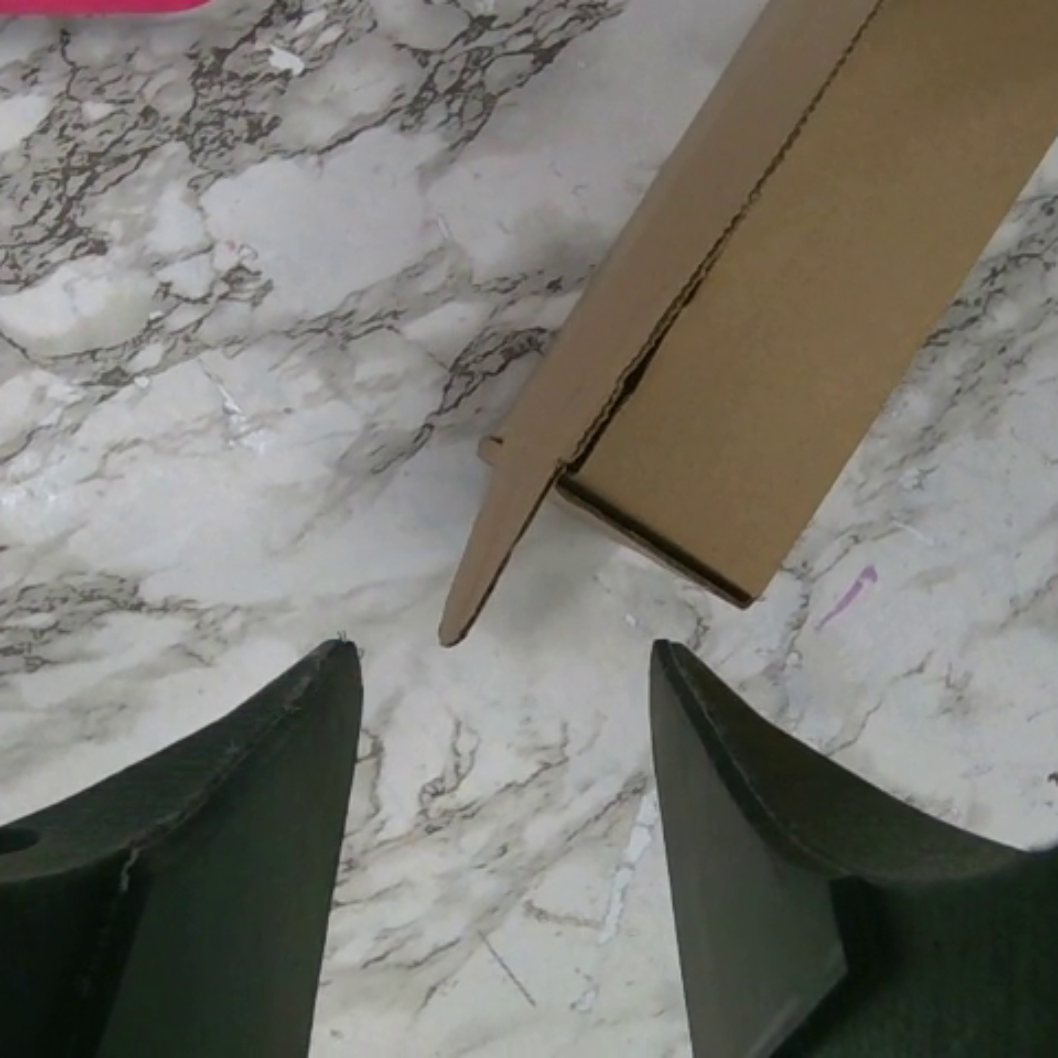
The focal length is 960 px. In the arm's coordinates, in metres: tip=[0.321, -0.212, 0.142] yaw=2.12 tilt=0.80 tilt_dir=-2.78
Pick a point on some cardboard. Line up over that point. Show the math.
Cardboard: at (854, 159)
Going straight down, the gripper lands at: (434, 565)
Offset right in the picture ≈ 0.073 m
Offset up in the picture ≈ 0.088 m
Picture right, in the arm's axes = (cos(yaw), sin(yaw)) = (cos(2.12), sin(2.12)) = (-0.522, 0.853)
Picture up, in the arm's axes = (-sin(yaw), cos(yaw)) = (-0.853, -0.522)
Move = offset right × picture right + offset up × picture up = 0.073 × (-0.522, 0.853) + 0.088 × (-0.853, -0.522) = (-0.113, 0.016) m
New position = tip + move = (0.321, -0.212) + (-0.113, 0.016) = (0.208, -0.196) m
Distance to move = √((-0.113)² + 0.016²) = 0.114 m
Lined up before moving (within 0.02 m)? 0.114 ≥ 0.02, so no
